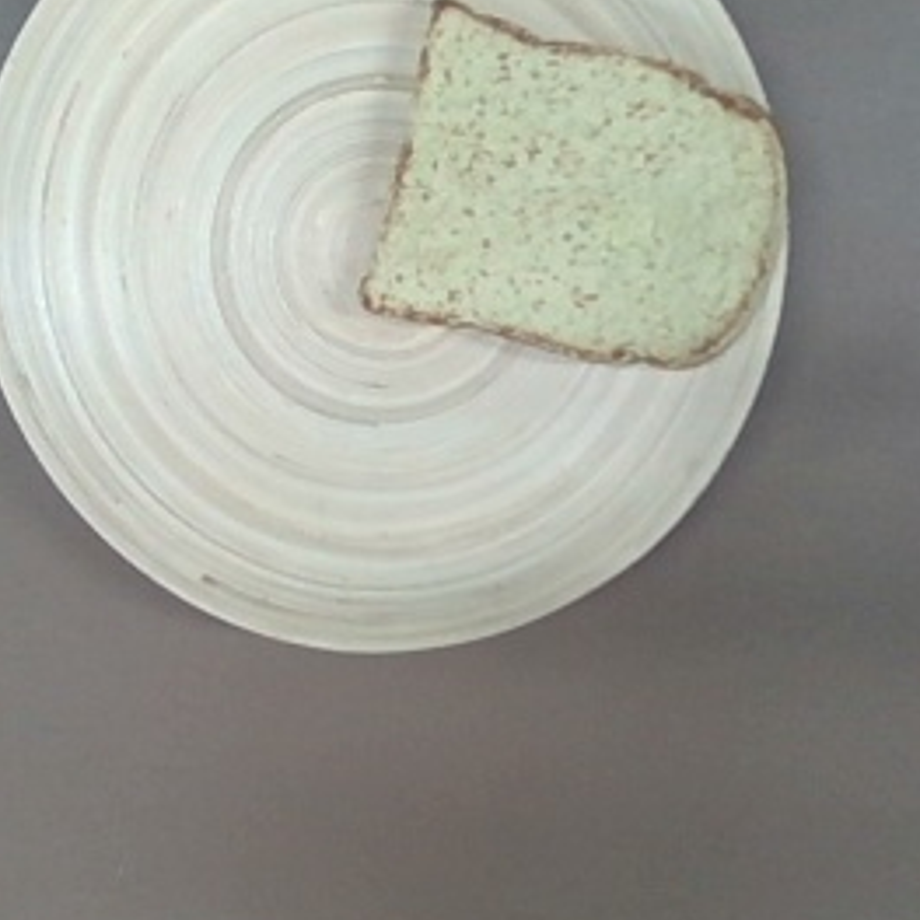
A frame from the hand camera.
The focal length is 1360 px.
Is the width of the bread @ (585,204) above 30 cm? no
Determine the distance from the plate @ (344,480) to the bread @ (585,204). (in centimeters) 14.1 cm
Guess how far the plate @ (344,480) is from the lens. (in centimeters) 54.1 cm
